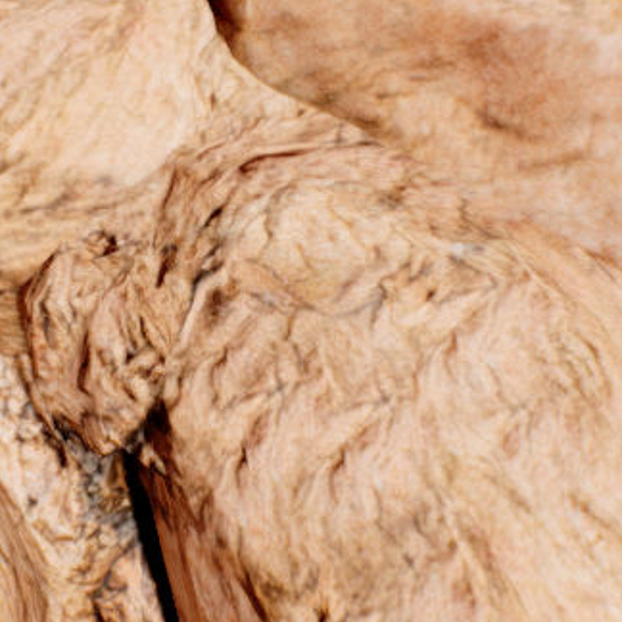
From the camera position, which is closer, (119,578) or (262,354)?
(262,354)

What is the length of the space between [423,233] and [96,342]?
2670mm

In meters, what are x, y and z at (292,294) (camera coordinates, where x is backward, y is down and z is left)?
(-4.40, -0.13, 0.16)

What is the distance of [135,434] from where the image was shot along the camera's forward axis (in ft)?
15.5

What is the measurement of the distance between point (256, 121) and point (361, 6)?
1.34m

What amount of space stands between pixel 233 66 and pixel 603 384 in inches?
163

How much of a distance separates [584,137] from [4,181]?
494cm

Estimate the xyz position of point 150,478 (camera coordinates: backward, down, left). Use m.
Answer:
(-5.61, 1.50, 1.48)

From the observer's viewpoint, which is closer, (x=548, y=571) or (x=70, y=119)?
(x=548, y=571)

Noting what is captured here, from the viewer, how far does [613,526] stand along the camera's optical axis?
385 centimetres

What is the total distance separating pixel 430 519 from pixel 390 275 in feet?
4.98

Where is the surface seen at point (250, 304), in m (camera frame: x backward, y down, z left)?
(-4.42, -0.06, 0.46)

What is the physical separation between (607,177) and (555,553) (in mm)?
2828

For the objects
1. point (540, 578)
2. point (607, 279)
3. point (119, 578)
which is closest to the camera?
point (540, 578)

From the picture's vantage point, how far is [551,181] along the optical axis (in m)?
5.22

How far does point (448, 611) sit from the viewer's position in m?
3.60

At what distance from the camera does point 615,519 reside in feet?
12.7

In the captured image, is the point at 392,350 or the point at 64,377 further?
the point at 64,377

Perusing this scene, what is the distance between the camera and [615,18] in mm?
4611

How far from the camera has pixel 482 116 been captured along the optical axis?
17.3ft

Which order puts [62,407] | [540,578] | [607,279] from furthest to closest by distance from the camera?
[62,407] → [607,279] → [540,578]

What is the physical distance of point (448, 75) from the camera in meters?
5.26

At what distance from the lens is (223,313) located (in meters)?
4.47
